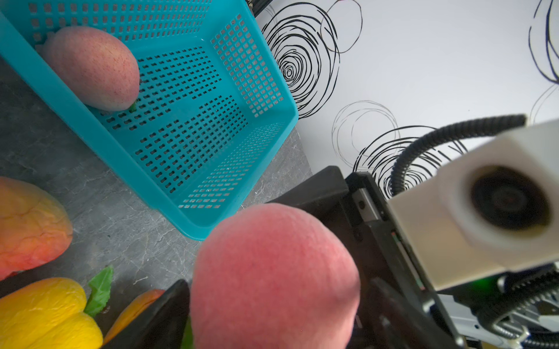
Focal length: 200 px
Left or right: which way does the leaf at <100, 284> travel to reach the peach at <274, 295> in this shot? Answer: right
Relative to where the peach at <274, 295> is, is the leaf at <100, 284> closer to the lens or farther from it? Answer: farther
gripper moves left: farther from the basket at <191, 150>? Answer: Nope
To get the leaf at <100, 284> to the basket at <191, 150>, which way does it have to go in the frame: down or up? Answer: up
To get to the peach at <274, 295>, which way along the depth axis does the basket at <191, 150> move, closer to the camera or farther from it? Answer: closer
If the robot picked up the basket at <191, 150> and carried it over to the peach at <274, 295>, would it move up or down in the image? Answer: down
